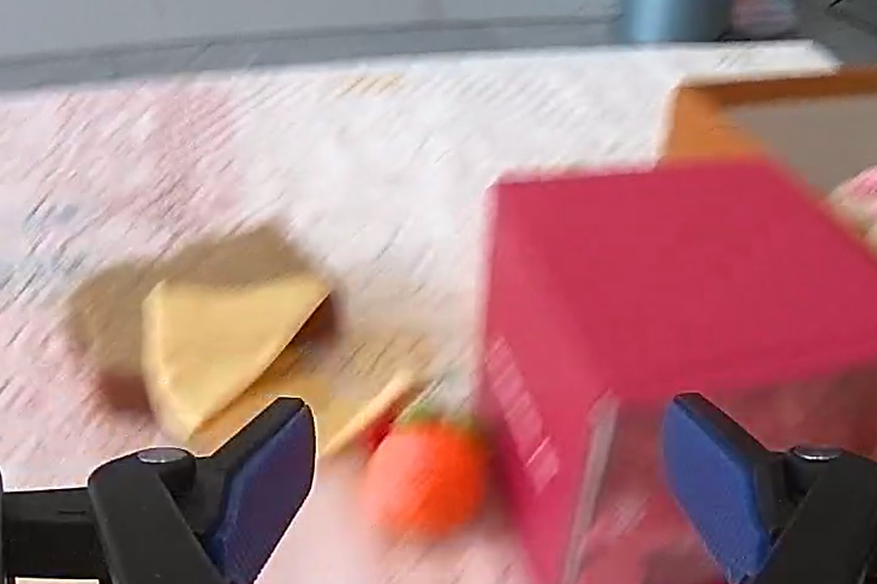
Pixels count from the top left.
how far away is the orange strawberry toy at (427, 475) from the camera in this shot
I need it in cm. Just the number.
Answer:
29.6
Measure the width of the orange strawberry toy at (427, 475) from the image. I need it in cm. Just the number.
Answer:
4.3
